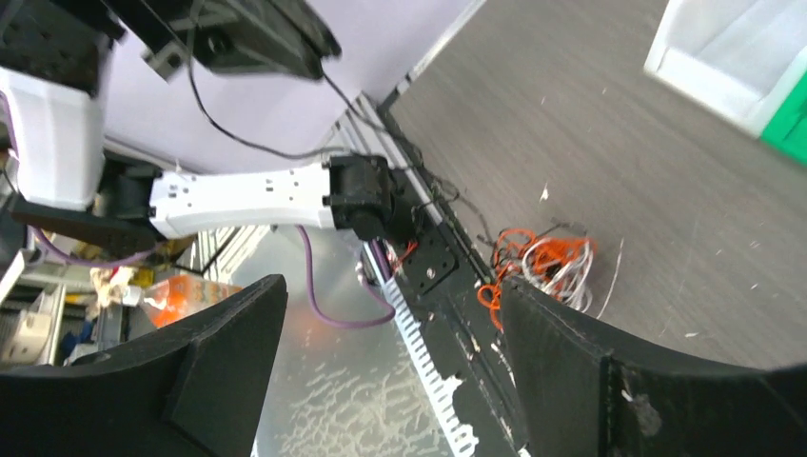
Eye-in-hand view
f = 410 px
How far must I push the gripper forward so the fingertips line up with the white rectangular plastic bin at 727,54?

28.1 cm

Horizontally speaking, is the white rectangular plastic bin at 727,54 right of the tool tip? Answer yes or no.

yes

